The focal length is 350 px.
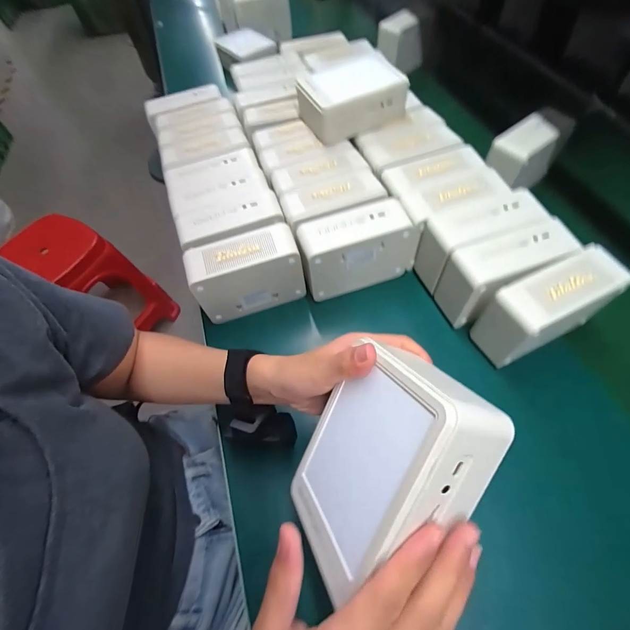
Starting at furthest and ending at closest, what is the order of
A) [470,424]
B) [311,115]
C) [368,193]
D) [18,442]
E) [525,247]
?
[311,115]
[368,193]
[525,247]
[18,442]
[470,424]

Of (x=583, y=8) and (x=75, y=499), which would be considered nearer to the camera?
(x=75, y=499)

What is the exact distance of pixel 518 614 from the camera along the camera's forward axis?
1.202ft

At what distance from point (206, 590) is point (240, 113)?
0.67 m

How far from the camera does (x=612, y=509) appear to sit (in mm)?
402

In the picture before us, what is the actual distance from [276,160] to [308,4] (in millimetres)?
1044

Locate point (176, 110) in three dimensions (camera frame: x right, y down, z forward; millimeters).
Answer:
(-237, -351, 593)

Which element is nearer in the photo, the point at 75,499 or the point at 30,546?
the point at 30,546

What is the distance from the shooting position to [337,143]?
0.52 m

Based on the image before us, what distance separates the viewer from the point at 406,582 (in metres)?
0.17

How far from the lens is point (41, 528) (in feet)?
0.65

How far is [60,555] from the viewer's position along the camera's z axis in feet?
0.68

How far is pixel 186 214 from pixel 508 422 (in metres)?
0.43

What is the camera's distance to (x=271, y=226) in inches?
17.25

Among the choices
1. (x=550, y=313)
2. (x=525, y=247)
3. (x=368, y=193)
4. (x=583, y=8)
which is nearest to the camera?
(x=550, y=313)

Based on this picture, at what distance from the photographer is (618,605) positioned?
348 mm

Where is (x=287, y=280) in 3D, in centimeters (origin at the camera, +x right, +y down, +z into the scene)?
(-3.6, -4.6, 45.7)

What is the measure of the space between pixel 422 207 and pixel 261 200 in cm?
21.0

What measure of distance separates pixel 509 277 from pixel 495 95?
76.1 cm

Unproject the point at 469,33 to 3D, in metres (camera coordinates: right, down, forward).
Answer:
(0.421, -0.768, 0.943)

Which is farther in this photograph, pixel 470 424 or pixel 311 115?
pixel 311 115

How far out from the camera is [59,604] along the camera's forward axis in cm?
20.2

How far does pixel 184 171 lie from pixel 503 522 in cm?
64.4
